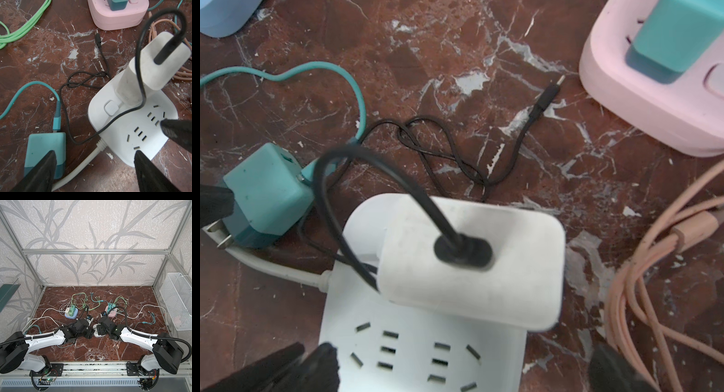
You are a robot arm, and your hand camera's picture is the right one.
Question: Is the white socket at pixel x=427, y=385 positioned to the left or right of the gripper in this frame?
Answer: Left

Question: According to the camera on the gripper, do we move up or down to point at the white socket at pixel x=427, y=385?
Answer: Down

Question: Quick check: fingertips to the white socket at pixel x=427, y=385, along the approach axis, how far?
Answer: Roughly 2.4 cm

